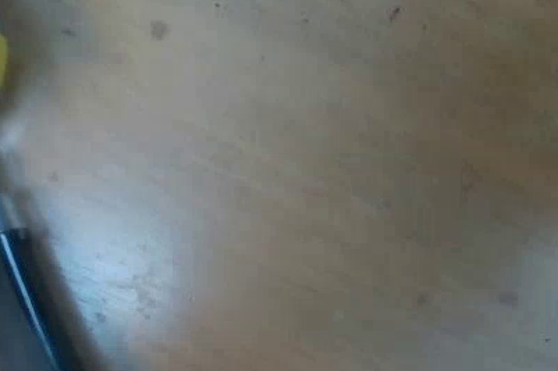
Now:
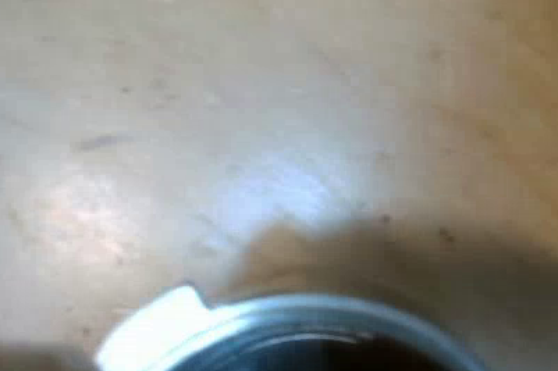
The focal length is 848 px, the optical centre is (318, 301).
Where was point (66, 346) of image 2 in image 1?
out of view
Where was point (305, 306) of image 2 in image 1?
out of view
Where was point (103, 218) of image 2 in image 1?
out of view
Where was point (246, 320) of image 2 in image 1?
out of view
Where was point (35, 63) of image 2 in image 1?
out of view
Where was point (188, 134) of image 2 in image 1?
out of view
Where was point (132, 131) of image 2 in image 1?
out of view
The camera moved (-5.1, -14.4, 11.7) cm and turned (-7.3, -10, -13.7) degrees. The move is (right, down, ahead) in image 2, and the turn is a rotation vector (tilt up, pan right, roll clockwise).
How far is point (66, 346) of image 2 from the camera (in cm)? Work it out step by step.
Match in image 1: out of view, so can't triangulate
Depth ≈ 14.1 cm
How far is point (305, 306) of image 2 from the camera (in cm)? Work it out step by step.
Match in image 1: out of view, so can't triangulate
Depth ≈ 9.7 cm
